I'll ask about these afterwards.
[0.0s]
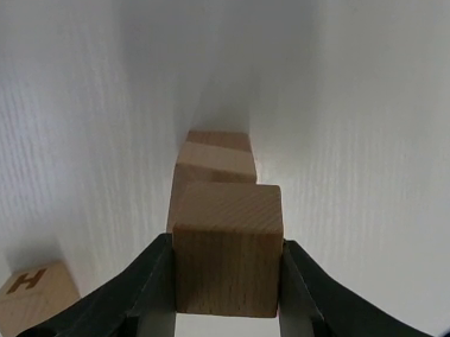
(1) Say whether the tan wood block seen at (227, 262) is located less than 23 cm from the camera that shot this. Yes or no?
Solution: Yes
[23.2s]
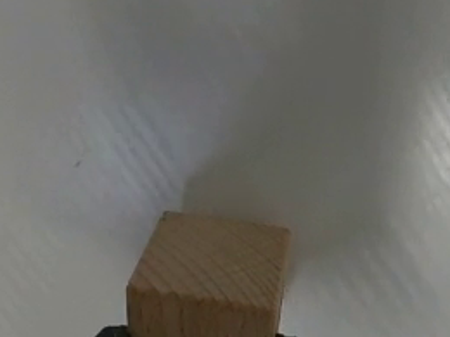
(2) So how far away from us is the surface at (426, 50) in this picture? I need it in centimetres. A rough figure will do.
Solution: 14 cm
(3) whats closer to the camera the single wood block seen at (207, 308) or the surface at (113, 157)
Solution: The single wood block seen at (207, 308)
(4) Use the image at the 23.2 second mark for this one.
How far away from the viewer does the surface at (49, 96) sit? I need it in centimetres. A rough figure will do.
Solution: 16 cm
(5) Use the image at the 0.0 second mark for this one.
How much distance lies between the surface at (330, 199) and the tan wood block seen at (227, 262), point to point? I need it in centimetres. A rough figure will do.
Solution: 12 cm
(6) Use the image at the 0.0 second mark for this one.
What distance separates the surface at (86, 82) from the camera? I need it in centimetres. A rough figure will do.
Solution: 21 cm
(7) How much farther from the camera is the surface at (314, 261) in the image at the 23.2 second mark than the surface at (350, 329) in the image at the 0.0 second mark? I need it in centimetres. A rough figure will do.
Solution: 9 cm
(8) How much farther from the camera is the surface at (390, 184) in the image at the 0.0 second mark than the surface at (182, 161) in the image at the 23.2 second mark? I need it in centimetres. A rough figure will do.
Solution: 7 cm
